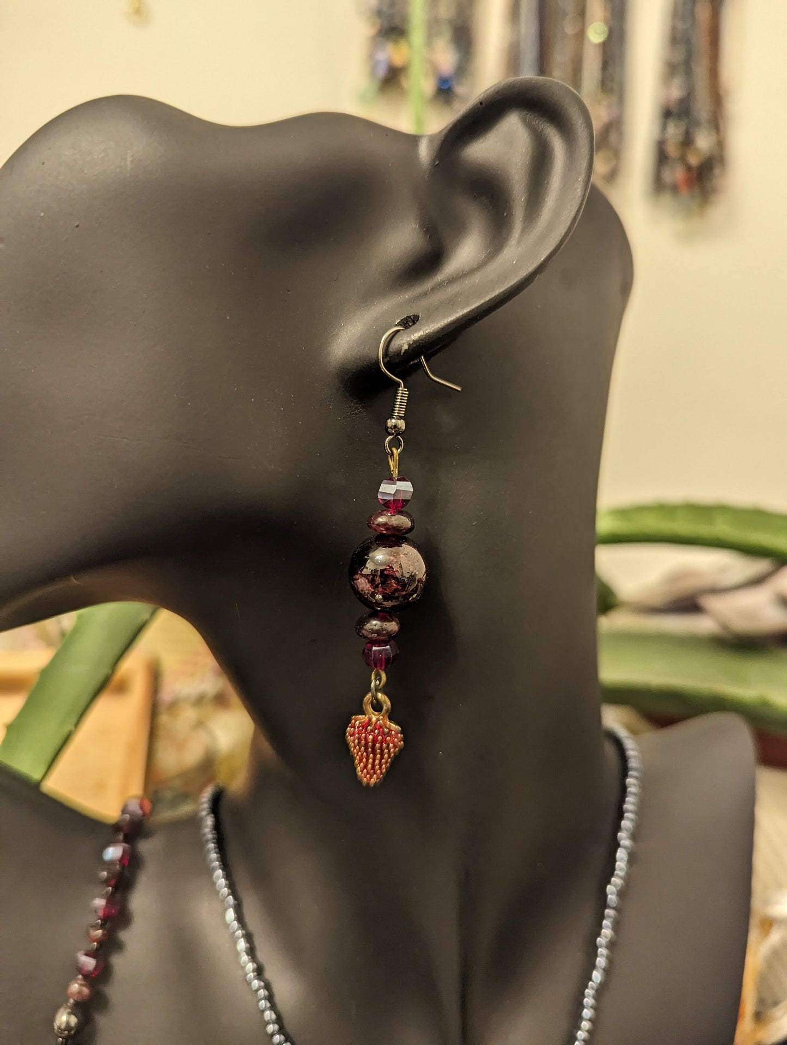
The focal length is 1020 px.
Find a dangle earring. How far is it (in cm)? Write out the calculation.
Location: (384, 590)
Edge pixels: (371, 784), (402, 320)
Span in the image = sqrt((402 - 371)^2 + (784 - 320)^2) = 465 px
True span ≈ 7.0 cm
Depth = focal length * true span / span in the image = 1020 * 7.0 / 465 = 15.4 cm
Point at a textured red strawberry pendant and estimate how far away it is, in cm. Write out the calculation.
Location: (373, 742)
Edge pixels: (371, 786), (379, 694)
Span in the image = sqrt((379 - 371)^2 + (786 - 694)^2) = 92 px
True span ≈ 1.5 cm
Depth = focal length * true span / span in the image = 1020 * 1.5 / 92 = 16.6 cm
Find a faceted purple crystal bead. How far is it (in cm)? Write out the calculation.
Location: (386, 572)
Edge pixels: (349, 570), (425, 574)
Span in the image = sqrt((425 - 349)^2 + (574 - 570)^2) = 76 px
True span ≈ 1.1 cm
Depth = focal length * true span / span in the image = 1020 * 1.1 / 76 = 14.8 cm
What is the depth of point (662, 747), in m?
0.21
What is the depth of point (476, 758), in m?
0.17
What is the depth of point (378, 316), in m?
0.15
